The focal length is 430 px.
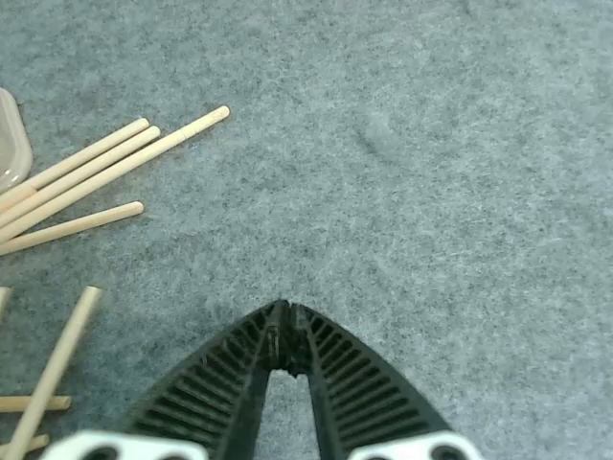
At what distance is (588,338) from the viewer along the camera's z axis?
160 millimetres

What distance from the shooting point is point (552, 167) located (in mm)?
192

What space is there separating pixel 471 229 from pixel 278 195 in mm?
84

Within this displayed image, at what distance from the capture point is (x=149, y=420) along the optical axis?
0.08 m

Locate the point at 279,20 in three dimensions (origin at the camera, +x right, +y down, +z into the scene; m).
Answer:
(-0.022, -0.118, 0.245)

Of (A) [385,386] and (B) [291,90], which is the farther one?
(B) [291,90]

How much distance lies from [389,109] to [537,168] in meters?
0.07

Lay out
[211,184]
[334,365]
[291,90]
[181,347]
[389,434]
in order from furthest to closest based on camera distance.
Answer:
[291,90], [211,184], [181,347], [334,365], [389,434]

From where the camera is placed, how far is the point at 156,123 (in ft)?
0.71

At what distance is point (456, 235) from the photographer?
18.0cm

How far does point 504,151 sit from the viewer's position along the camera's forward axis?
197 mm

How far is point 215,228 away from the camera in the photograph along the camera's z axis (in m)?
0.19

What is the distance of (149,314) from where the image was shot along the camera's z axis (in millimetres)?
172

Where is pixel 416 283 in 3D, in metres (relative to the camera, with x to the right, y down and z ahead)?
(0.039, 0.021, 0.172)

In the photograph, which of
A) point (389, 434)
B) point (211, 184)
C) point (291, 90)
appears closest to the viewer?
point (389, 434)

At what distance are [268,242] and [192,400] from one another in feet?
0.33

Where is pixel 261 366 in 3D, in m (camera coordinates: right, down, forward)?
(-0.014, 0.032, 0.103)

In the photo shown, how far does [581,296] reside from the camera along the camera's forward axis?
16.6cm

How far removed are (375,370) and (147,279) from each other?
11.6 centimetres

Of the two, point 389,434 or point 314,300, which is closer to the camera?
point 389,434

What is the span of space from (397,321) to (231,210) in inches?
3.36

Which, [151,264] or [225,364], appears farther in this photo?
[151,264]

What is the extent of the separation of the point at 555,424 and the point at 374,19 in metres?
0.21
